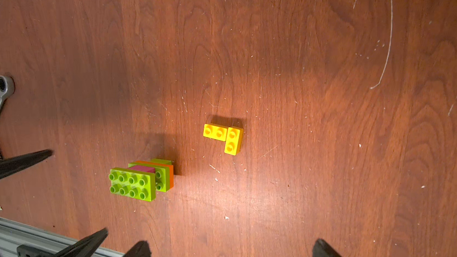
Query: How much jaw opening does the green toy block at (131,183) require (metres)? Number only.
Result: 0.037
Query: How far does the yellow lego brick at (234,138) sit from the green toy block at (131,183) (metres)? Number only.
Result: 0.150
